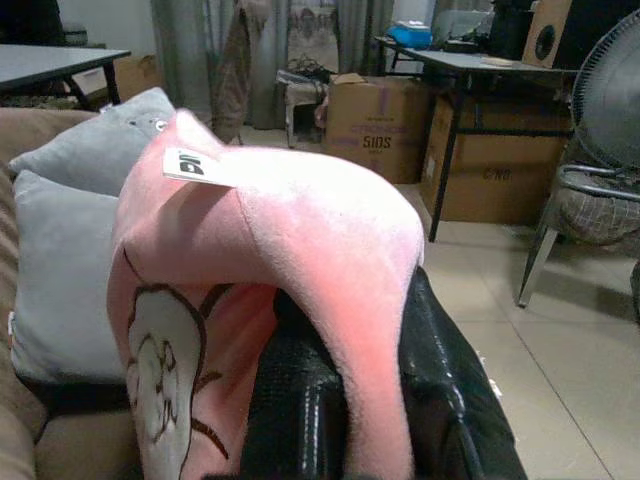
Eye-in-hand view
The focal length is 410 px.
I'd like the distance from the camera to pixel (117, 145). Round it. 24in
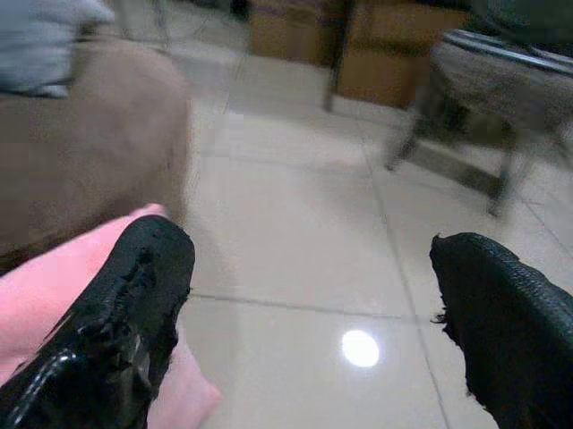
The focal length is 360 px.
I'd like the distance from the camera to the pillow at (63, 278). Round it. 13in
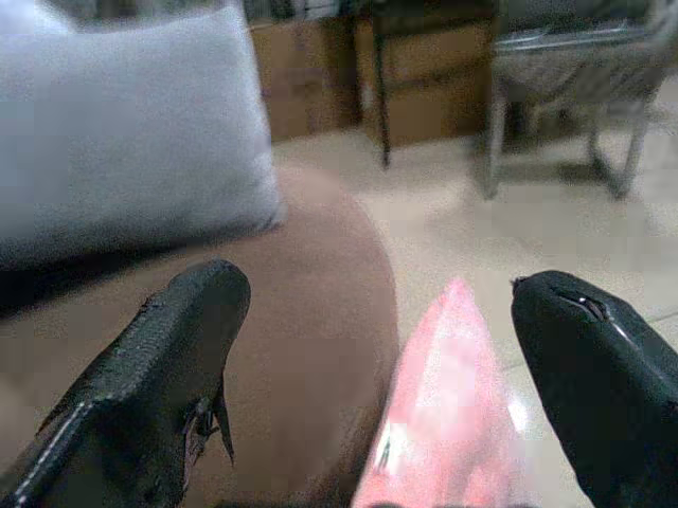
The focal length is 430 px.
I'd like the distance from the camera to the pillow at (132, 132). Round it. 16in
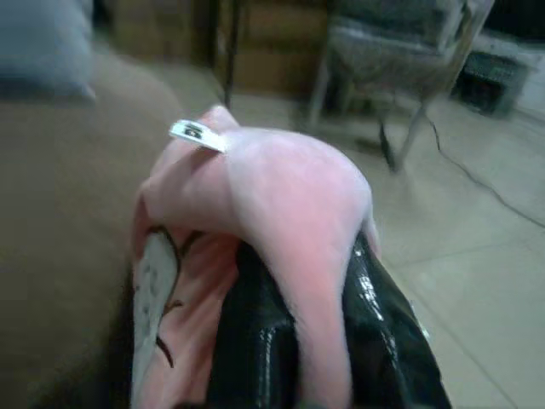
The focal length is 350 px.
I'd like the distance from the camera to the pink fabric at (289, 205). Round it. 3in
